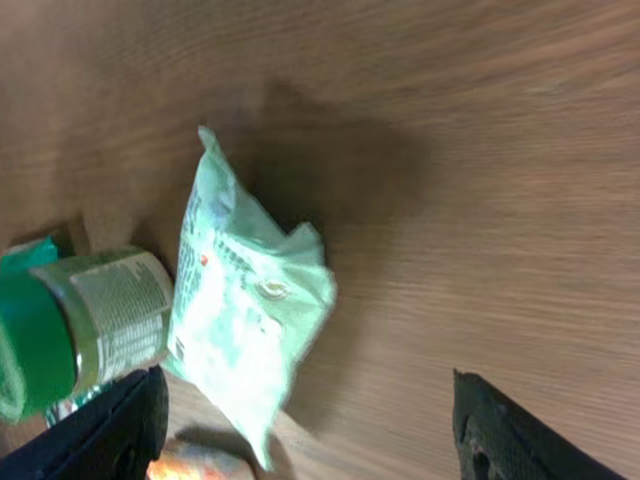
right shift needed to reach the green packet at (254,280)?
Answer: no
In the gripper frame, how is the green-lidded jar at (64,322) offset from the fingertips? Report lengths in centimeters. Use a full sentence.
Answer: The hand-frame displacement from the fingertips to the green-lidded jar at (64,322) is 10.3 centimeters left, 4.1 centimeters down and 8.4 centimeters forward.
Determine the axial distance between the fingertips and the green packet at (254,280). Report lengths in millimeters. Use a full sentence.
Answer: Only counting the approach direction, the green packet at (254,280) is forward of the fingertip plane by 59 millimeters.
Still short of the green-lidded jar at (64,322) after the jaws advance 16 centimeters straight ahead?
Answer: no
